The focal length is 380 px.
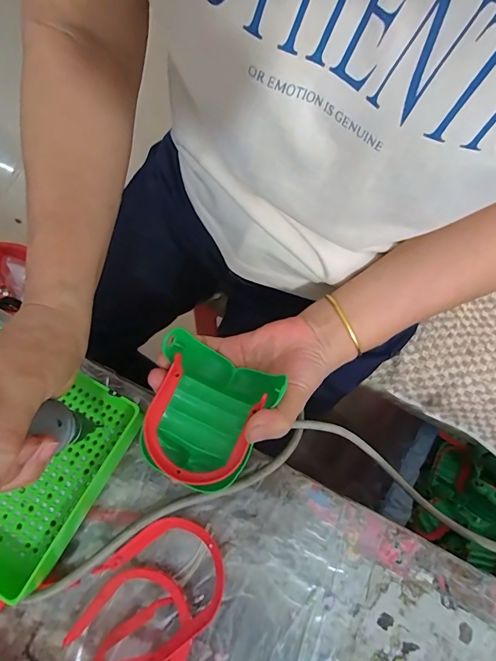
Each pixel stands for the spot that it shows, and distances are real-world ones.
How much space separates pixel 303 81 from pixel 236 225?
158 millimetres

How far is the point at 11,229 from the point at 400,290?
123.6 centimetres

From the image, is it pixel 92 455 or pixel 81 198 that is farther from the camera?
pixel 92 455

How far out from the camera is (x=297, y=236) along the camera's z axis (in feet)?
1.069

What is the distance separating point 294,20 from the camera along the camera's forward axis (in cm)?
18.2

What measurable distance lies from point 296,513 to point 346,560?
4.8 cm

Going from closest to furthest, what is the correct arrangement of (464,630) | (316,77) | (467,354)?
(316,77) < (464,630) < (467,354)

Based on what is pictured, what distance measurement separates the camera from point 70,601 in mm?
268

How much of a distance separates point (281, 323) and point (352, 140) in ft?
0.481

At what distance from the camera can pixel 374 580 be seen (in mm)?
266

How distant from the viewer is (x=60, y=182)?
0.254 meters

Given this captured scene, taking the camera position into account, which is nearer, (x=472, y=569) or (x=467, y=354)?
(x=472, y=569)

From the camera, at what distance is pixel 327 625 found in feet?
0.845

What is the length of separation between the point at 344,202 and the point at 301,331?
0.106m

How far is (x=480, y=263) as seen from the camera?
0.300 m

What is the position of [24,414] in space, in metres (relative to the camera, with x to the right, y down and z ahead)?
(-0.105, 0.039, 0.175)

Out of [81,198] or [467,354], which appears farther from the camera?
[467,354]

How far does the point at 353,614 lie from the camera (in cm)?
25.9

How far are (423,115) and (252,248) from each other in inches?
7.35

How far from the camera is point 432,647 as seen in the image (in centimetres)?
25.2

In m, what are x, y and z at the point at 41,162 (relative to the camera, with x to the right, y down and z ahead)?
(-0.137, -0.111, 0.255)

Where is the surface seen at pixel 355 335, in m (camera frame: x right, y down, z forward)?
(0.090, 0.005, 0.316)

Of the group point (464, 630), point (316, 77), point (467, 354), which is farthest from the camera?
point (467, 354)
